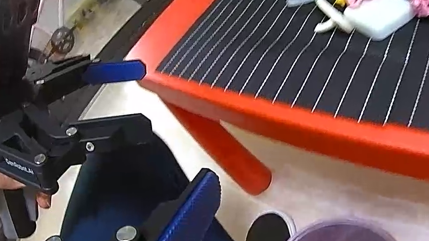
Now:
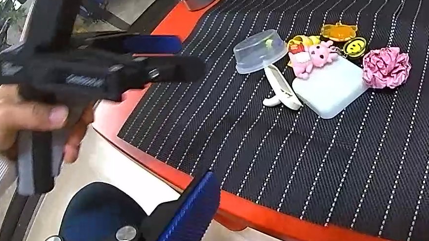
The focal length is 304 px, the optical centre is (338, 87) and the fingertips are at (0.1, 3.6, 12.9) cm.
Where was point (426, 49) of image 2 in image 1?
out of view
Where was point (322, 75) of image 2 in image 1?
[372, 5]
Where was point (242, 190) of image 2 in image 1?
[298, 99]
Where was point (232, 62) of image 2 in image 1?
out of view
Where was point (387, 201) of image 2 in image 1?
out of view
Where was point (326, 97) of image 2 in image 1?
[378, 21]
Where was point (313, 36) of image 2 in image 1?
out of view
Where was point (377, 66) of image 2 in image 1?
out of view
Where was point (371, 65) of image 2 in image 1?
out of view
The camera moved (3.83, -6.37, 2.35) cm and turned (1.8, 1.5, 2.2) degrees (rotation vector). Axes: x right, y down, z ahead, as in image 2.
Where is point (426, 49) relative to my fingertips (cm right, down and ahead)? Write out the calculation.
Same point in image 1: out of view, so can't triangulate
Estimated depth ≈ 29.0 cm
Right of the camera ≈ 8.7 cm
Down from the camera ≈ -3.8 cm
From the fingertips = (right, down, depth) - fingertips = (8.7, -3.8, 29.0) - (0.1, 3.6, 12.9) = (8.6, -7.4, 16.1) cm
Between the fingers? no
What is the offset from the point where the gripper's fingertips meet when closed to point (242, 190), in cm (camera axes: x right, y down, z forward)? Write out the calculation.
Same point in image 1: (298, 99)
Lens distortion: too large to triangulate
Estimated depth ≈ 23.2 cm
Right of the camera ≈ -8.0 cm
Down from the camera ≈ 8.5 cm
From the fingertips = (right, down, depth) - fingertips = (-8.0, 8.5, 23.2) - (0.1, 3.6, 12.9) = (-8.1, 4.9, 10.3) cm
Between the fingers? no
